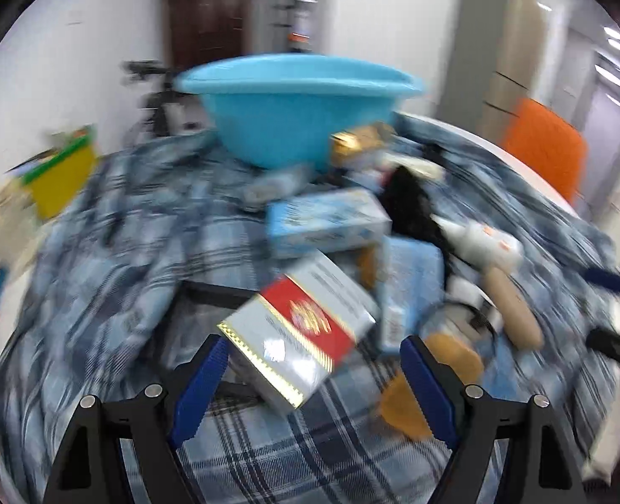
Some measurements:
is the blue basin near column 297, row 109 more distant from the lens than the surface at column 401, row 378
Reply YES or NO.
YES
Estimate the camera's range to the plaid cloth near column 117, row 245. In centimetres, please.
21.2 cm
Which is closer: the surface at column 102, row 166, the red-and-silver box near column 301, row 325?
the red-and-silver box near column 301, row 325
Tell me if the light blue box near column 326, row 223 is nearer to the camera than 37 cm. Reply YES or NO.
YES
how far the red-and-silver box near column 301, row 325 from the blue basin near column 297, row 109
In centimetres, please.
18.1 cm
